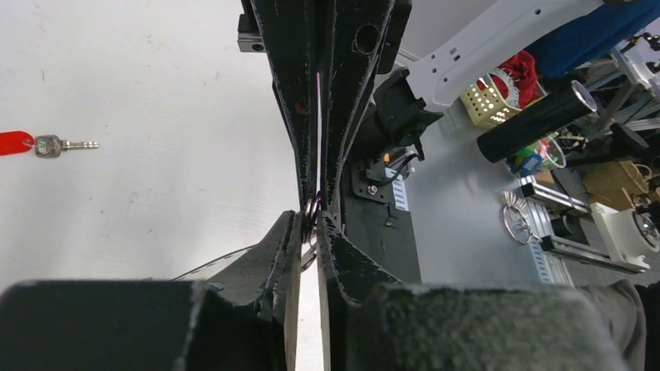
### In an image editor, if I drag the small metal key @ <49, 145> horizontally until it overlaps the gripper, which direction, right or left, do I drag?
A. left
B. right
B

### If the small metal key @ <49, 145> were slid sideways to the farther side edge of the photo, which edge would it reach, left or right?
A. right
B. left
A

